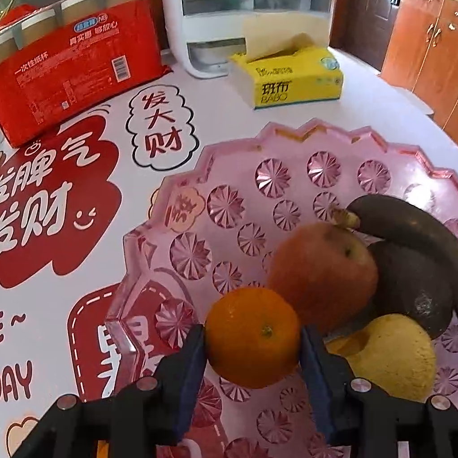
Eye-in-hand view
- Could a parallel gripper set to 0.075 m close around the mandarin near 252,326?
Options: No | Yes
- Yes
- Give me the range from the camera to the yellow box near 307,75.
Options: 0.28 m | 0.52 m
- 0.28 m
